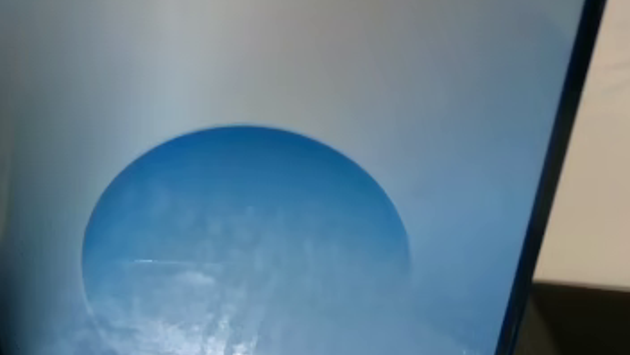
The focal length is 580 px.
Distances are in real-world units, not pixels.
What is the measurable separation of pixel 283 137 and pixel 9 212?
0.122 ft

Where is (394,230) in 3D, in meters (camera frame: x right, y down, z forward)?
(0.010, 0.007, 0.078)

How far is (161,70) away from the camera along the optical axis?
0.221 ft

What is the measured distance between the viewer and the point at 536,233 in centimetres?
7.9

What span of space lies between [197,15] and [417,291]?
47mm

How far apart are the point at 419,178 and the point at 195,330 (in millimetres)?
38

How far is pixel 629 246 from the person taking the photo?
0.621 meters

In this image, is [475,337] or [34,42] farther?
[475,337]

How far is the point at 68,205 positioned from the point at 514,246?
59mm

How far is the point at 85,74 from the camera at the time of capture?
66 millimetres

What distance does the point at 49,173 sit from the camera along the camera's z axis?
2.76 inches

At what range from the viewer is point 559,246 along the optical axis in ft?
2.451

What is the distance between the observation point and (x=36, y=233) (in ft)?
0.241

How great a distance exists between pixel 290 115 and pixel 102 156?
2.4cm

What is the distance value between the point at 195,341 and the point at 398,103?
4.4 cm

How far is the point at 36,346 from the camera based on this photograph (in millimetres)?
81

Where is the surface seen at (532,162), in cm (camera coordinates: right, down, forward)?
(2.7, -0.2, 7.5)

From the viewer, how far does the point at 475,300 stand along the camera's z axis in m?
0.083

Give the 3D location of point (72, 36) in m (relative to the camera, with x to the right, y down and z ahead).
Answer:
(-0.028, -0.016, 0.064)
